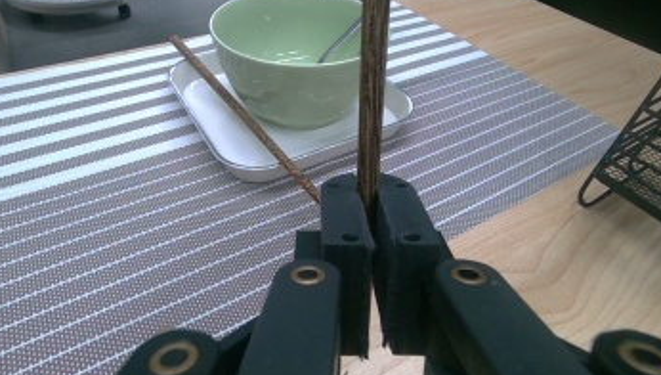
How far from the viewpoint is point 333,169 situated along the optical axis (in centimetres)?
27.7

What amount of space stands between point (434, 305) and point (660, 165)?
0.32 metres

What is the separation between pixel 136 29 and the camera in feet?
5.36

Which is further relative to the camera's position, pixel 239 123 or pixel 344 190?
pixel 239 123

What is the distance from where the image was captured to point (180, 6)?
1.81 meters

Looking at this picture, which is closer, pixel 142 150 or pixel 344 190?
pixel 344 190

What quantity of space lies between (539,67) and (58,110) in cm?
42.0

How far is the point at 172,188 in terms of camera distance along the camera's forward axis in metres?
0.26

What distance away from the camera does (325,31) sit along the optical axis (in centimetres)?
32.7

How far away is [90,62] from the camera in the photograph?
35.3 centimetres

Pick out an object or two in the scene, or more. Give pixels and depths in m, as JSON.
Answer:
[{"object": "dark wooden chopstick", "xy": [373, 62], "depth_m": 0.092}, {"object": "white square plate", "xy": [232, 138], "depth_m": 0.288}, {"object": "green bowl", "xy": [293, 46], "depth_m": 0.330}]

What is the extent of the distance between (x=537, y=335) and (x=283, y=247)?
18.0cm

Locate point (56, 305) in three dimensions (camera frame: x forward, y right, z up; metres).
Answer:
(0.196, -0.132, -0.057)

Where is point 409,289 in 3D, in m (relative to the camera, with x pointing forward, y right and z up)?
(0.078, 0.015, -0.019)

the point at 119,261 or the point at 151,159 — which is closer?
the point at 119,261

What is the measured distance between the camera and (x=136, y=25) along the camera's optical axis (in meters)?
1.66

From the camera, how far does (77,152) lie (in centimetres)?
27.2

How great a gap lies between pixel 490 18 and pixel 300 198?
1.184ft
